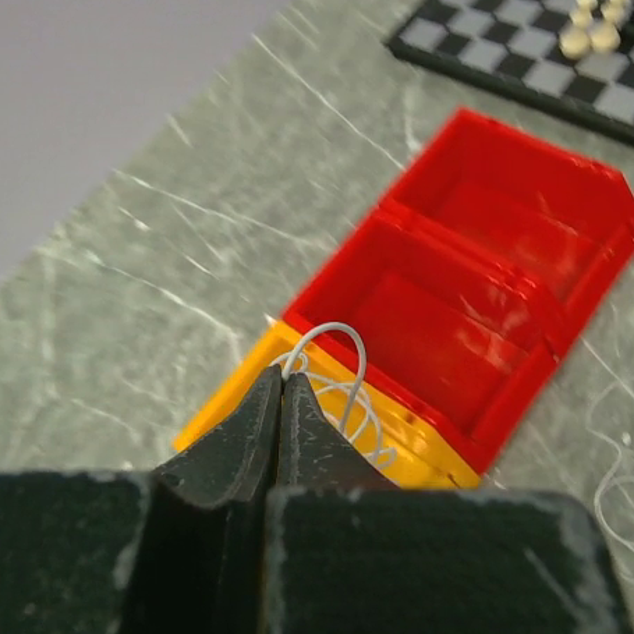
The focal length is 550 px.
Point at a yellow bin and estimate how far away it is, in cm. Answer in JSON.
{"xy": [445, 466], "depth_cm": 36.6}
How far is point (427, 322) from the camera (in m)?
0.467
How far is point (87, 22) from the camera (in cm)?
51.6
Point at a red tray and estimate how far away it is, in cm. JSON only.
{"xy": [485, 259], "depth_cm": 39.3}
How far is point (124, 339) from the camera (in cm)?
52.1
